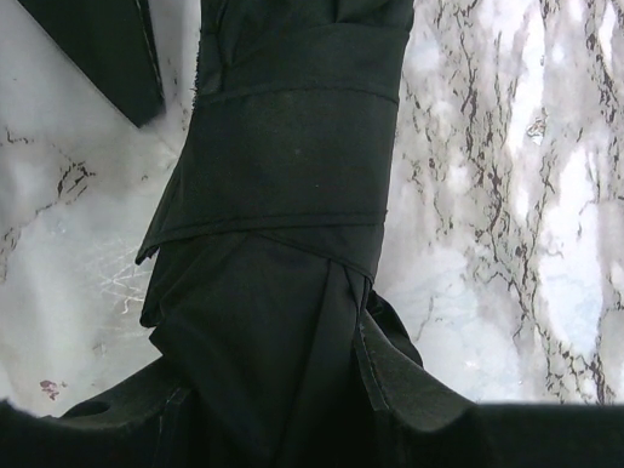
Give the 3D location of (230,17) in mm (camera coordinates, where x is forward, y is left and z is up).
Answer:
(102, 17, 46)

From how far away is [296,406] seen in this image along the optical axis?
0.07 metres

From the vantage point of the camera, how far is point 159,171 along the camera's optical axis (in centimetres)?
15.0

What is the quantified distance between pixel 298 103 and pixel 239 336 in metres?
0.05

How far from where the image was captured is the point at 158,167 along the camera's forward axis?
15.0 cm

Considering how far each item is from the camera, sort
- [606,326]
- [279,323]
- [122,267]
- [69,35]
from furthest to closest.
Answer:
[606,326]
[122,267]
[69,35]
[279,323]

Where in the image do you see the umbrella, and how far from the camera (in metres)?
(285, 144), 0.097 metres

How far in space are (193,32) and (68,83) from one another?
0.133ft

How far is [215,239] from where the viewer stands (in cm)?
9.7

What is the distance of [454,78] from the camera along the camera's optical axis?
157mm

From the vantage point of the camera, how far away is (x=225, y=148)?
0.10m

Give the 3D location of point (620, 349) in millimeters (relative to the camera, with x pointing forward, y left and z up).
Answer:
(177, -117, -44)

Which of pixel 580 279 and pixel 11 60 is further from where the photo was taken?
pixel 580 279

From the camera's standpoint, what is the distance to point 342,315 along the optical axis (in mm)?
96

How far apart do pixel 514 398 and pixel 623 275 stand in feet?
0.20

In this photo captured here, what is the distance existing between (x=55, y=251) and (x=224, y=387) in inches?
3.79

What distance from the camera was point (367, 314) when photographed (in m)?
0.11

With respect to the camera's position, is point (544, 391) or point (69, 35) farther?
point (544, 391)
